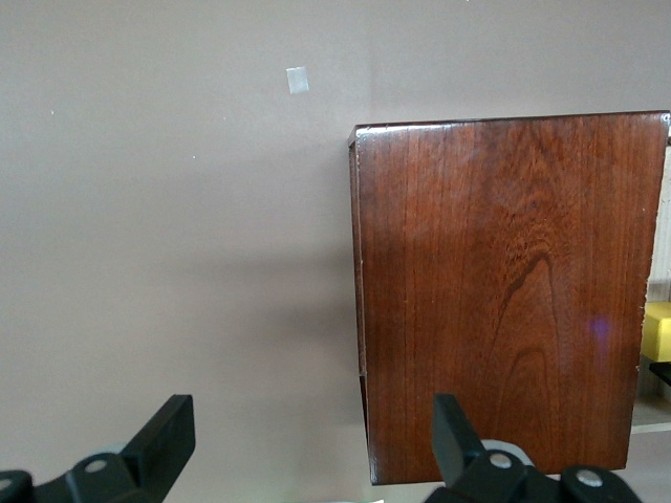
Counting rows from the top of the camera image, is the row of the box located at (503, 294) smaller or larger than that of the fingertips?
smaller
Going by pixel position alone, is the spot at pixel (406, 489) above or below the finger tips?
below
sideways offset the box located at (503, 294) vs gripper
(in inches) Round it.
right 6
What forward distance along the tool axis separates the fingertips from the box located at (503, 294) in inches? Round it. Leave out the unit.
8
